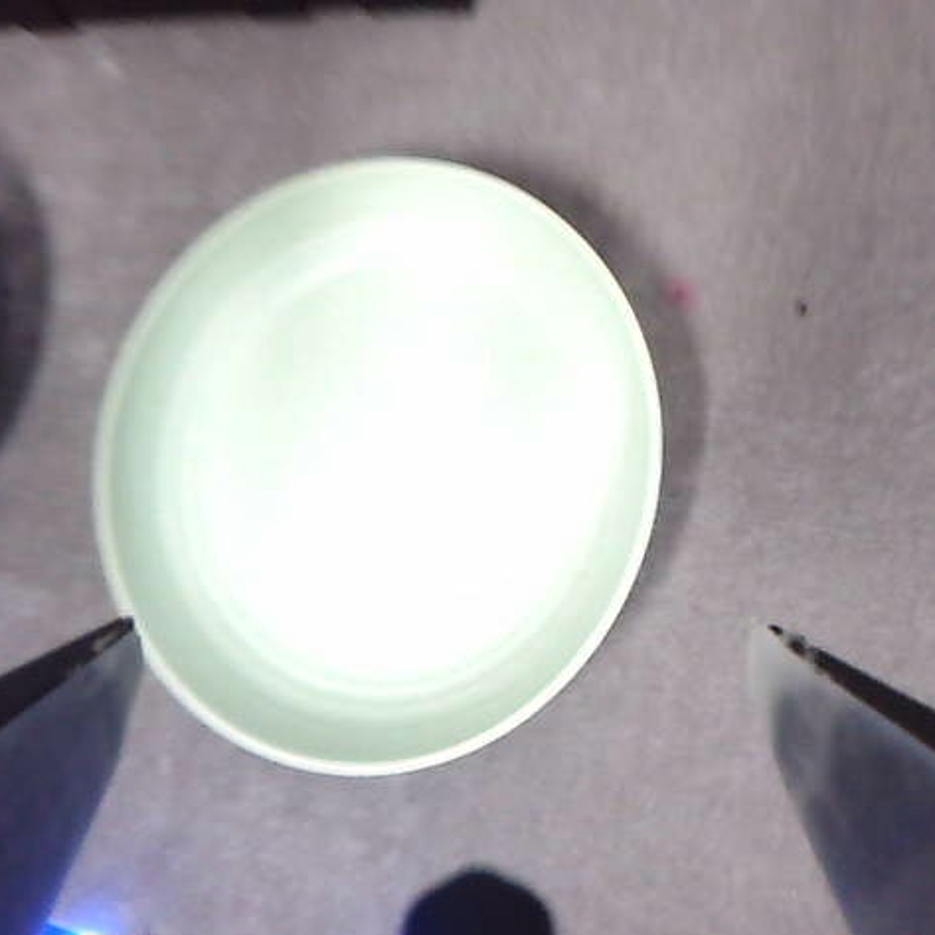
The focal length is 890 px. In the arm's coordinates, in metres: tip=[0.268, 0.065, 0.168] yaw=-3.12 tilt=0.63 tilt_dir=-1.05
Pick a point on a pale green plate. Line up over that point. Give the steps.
Pale green plate: at (378, 465)
Going straight down, the gripper lands at: (625, 635)
Offset right in the picture ≈ -0.085 m
Offset up in the picture ≈ 0.058 m
Picture right, in the arm's axes = (cos(yaw), sin(yaw)) = (cos(-3.12), sin(-3.12)) = (-1.000, -0.022)
Picture up, in the arm's axes = (-sin(yaw), cos(yaw)) = (0.022, -1.000)
Move = offset right × picture right + offset up × picture up = -0.085 × (-1.000, -0.022) + 0.058 × (0.022, -1.000) = (0.086, -0.056) m
Target = tip + move = (0.268, 0.065) + (0.086, -0.056) = (0.354, 0.009) m
Length of the move = √(0.086² + (-0.056)²) = 0.103 m
Lined up before the move (within 0.02 m)? 0.103 ≥ 0.02, so no
